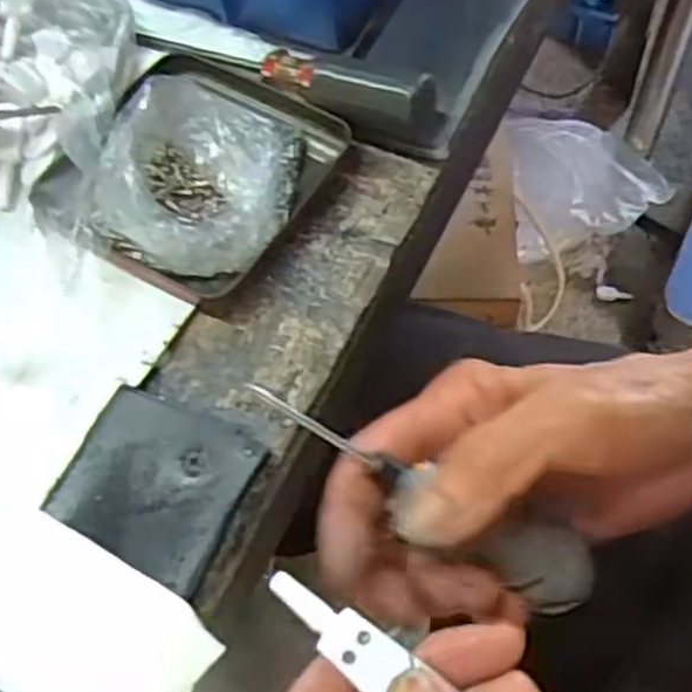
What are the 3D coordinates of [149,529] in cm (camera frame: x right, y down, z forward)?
(-6.0, 5.6, 25.9)

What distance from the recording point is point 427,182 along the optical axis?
34.0cm

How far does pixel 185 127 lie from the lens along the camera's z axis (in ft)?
1.112

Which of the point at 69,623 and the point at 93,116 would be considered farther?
the point at 93,116

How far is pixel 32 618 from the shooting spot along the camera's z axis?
24.3 centimetres

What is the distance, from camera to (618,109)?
135.8cm

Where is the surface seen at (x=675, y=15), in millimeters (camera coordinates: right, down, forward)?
(344, -345, 885)

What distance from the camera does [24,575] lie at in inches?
9.80

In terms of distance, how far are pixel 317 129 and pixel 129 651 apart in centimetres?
21.5

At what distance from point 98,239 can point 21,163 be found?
2.25 inches

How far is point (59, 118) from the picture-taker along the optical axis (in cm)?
34.8

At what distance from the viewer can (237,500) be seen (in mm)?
262

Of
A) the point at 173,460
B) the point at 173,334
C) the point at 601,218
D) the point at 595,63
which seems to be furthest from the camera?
the point at 595,63

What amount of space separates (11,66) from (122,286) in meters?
0.120

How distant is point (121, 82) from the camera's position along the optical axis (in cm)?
36.2

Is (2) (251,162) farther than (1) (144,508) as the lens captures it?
Yes

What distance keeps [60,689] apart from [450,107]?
0.848ft

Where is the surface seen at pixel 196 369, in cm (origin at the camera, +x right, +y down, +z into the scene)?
(-5.3, 0.8, 30.1)

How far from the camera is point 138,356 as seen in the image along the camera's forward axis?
301mm

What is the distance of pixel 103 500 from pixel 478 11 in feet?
0.873

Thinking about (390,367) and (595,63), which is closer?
(390,367)

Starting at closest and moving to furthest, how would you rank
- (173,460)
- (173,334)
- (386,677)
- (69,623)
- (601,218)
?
1. (386,677)
2. (69,623)
3. (173,460)
4. (173,334)
5. (601,218)
